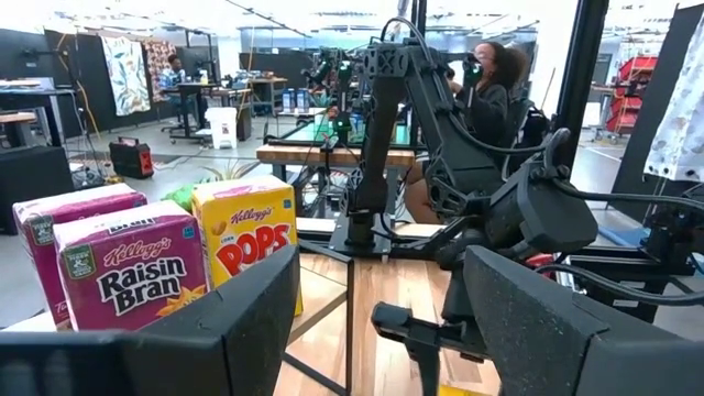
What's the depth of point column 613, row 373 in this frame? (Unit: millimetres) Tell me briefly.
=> The camera is 54 mm from point column 613, row 373.
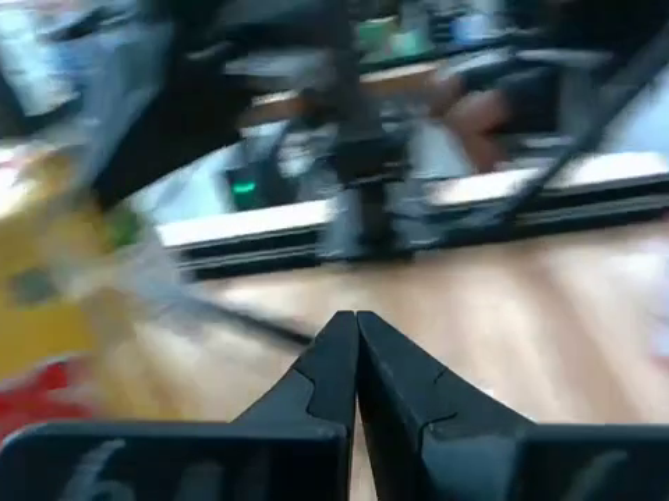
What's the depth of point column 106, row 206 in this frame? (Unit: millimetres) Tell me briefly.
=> The camera is 190 mm from point column 106, row 206.
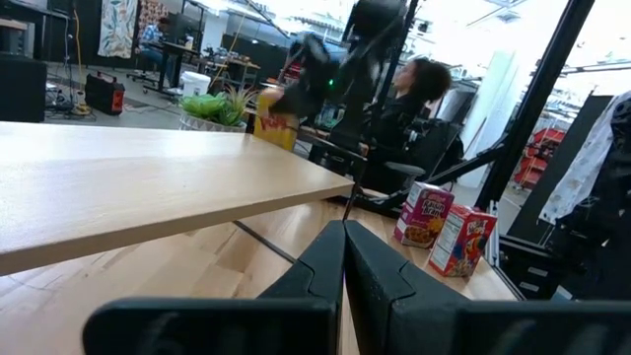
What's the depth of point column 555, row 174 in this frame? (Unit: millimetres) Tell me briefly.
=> The camera is 3388 mm from point column 555, row 174.
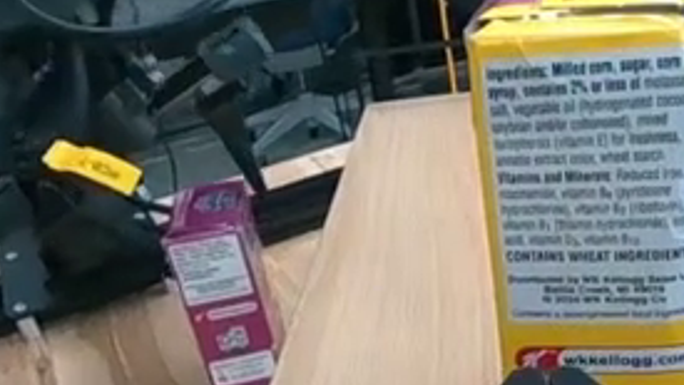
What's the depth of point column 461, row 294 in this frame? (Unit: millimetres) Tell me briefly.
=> The camera is 292 mm from point column 461, row 294.
